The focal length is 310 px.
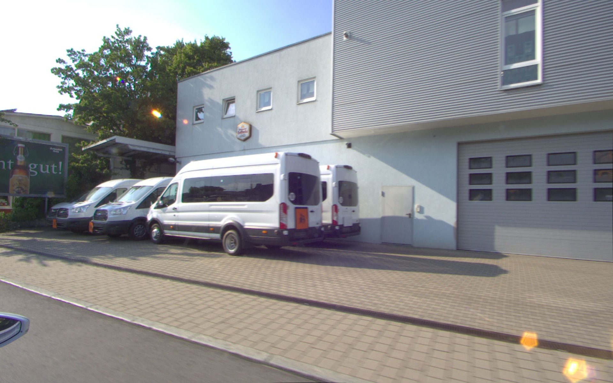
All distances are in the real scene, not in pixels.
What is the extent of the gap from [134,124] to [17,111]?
7694mm

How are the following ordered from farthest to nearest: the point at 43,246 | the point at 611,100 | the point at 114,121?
the point at 114,121
the point at 43,246
the point at 611,100

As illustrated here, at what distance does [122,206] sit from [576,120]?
14.6 meters

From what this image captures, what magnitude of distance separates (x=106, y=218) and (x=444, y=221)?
38.9ft

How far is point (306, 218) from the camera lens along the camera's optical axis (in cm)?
839

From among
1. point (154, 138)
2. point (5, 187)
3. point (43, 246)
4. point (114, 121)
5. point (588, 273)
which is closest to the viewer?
point (588, 273)

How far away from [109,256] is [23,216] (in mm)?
11492

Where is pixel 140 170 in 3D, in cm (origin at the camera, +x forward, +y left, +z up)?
(1995, 1062, 162)

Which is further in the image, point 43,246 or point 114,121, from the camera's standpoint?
point 114,121

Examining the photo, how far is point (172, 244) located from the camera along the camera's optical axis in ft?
35.1

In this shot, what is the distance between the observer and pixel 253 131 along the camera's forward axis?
15.4m

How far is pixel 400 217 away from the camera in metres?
11.4

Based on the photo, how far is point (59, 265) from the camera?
7.08m

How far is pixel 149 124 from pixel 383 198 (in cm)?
1490

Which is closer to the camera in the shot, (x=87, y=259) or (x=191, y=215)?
(x=87, y=259)

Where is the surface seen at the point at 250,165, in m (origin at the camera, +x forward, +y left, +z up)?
(8.51, 1.53, 0.83)

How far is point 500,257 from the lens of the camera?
913 centimetres

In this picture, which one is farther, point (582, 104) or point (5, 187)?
point (5, 187)

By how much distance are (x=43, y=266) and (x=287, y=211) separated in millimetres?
5573

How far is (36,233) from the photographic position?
43.3ft

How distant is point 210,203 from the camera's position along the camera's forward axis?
9.21 meters

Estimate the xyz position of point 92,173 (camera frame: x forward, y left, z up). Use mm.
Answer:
(18084, 12376, 1317)

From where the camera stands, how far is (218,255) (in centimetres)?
858
